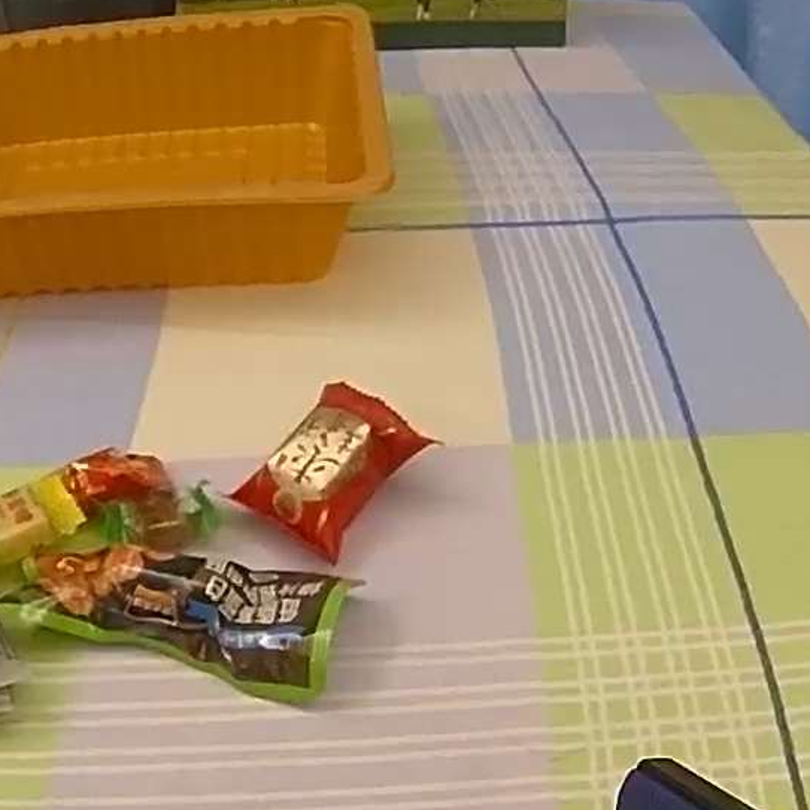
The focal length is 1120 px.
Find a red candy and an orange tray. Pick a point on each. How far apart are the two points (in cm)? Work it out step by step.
Red candy: pixel (349, 440), depth ≈ 37.5 cm
Orange tray: pixel (135, 151), depth ≈ 62.3 cm
Gap in the image plane ≈ 20.7 cm
Depth gap = 62.3 − 37.5 = 24.8 cm
Total distance = √(gap in the image plane² + depth gap²) = √(20.7² + 24.8²) = 32.3 cm
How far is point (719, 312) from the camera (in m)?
0.47
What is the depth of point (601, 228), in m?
0.53
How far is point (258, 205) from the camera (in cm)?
45.4
